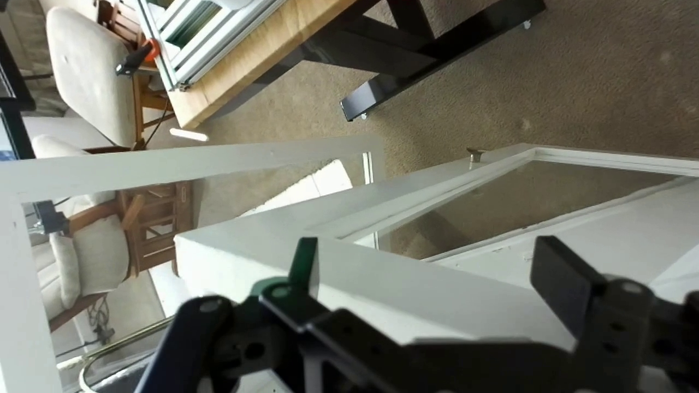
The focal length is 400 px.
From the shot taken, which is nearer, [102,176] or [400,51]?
[102,176]

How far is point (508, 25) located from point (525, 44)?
85 mm

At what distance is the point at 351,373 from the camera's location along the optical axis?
82 millimetres

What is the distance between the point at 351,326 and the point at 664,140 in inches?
46.61

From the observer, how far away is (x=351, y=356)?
83 millimetres

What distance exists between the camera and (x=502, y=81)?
3.781 feet

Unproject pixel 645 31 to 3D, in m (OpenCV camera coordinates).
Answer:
(0.702, -0.401, 0.959)

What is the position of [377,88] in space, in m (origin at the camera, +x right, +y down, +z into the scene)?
(0.080, -0.359, 1.296)

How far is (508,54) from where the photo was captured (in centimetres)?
113.0

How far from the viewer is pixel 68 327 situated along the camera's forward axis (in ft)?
1.821

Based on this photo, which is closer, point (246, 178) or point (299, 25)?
point (299, 25)

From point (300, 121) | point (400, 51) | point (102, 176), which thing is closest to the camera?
point (102, 176)

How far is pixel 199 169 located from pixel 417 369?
683mm

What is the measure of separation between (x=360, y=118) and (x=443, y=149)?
326mm

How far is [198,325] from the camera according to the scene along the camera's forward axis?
0.100 metres

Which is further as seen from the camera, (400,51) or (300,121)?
(300,121)

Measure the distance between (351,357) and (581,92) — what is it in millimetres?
1185

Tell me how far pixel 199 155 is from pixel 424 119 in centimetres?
81.0

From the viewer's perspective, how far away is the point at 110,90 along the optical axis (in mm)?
1401

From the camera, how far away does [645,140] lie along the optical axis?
39.45 inches

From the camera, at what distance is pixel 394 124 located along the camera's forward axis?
1365 mm

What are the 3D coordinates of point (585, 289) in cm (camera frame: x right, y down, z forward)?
(7.3, 2.8, 12.5)

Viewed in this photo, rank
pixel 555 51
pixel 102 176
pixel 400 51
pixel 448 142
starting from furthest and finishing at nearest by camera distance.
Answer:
1. pixel 448 142
2. pixel 555 51
3. pixel 400 51
4. pixel 102 176
